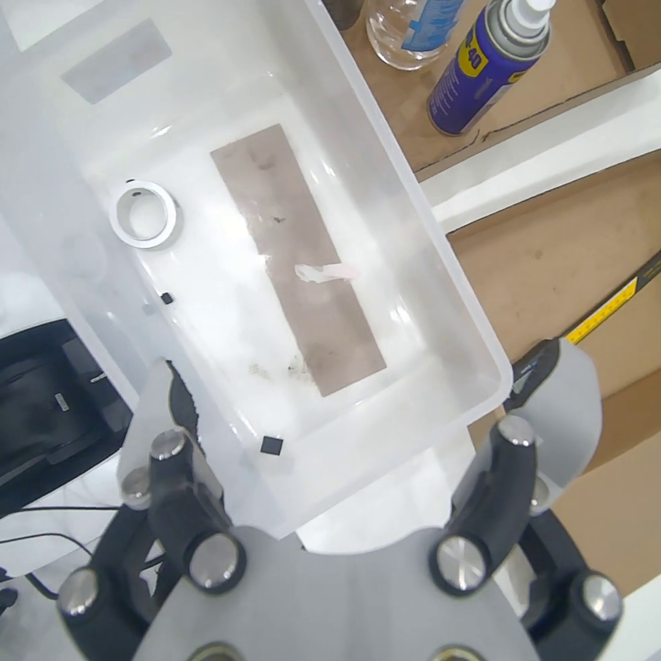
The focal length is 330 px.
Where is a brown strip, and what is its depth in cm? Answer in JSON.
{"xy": [297, 203], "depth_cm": 25.8}
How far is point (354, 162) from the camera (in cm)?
22.2
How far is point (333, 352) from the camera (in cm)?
27.7
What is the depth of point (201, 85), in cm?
22.5
